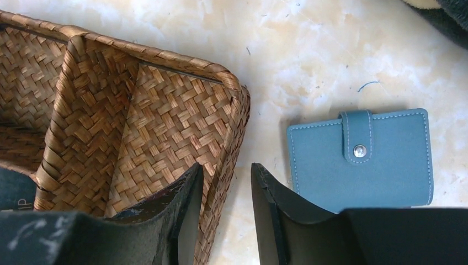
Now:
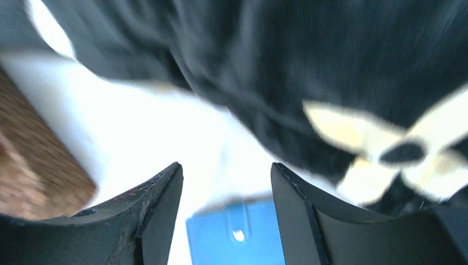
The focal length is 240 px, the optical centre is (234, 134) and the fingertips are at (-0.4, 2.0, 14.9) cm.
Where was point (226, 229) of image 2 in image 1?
[342, 143]
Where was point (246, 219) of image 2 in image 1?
[371, 131]
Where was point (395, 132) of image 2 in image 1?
out of view
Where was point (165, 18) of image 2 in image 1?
out of view
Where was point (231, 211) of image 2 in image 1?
[350, 119]
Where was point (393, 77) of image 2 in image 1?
out of view
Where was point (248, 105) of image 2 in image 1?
out of view
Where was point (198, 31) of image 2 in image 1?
out of view
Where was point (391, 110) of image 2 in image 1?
out of view
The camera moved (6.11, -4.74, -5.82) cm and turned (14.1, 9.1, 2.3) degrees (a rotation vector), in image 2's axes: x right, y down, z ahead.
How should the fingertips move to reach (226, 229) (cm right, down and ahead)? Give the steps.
Match in image 1: (342, 143)
Lens distortion: small
Without the rotation = (342, 143) rotated by (-14.1, -9.1, -2.3) degrees = (303, 198)
Parallax in x = 303 - 226 = 77 px
Pixels from centre = 303 - 234 = 69 px
Depth = (focal length * move right - pixels from centre * move ahead) / parallax = (240 * 6.11 - 69 * (-5.82)) / 77 = (1466.4 - (-401.58)) / 77 = 1867.98 / 77 = 24.3 cm
Right of the camera ~ -0.8 cm
Down from the camera ~ 9.8 cm
Offset = (right, down, depth) - fingertips = (-0.8, 9.8, 24.3) - (-0.4, 2.0, 14.9) = (-0.4, 7.8, 9.4) cm
Between the fingers? no
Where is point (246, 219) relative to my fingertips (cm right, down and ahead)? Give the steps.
Match in image 1: (371, 131)
Lens distortion: small
Without the rotation = (371, 131) rotated by (-14.1, -9.1, -2.3) degrees = (328, 185)
Parallax in x = 328 - 246 = 82 px
Pixels from centre = 328 - 234 = 94 px
Depth = (focal length * move right - pixels from centre * move ahead) / parallax = (240 * 6.11 - 94 * (-5.82)) / 82 = (1466.4 - (-547.08)) / 82 = 2013.48 / 82 = 24.6 cm
Right of the camera = (x - centre x) * depth / focal length = (246 - 234) * 24.6 / 240 = 1.2 cm
Down from the camera = (y - centre y) * depth / focal length = (219 - 134) * 24.6 / 240 = 8.7 cm
Offset = (right, down, depth) - fingertips = (1.2, 8.7, 24.6) - (-0.4, 2.0, 14.9) = (1.6, 6.7, 9.7) cm
Between the fingers? no
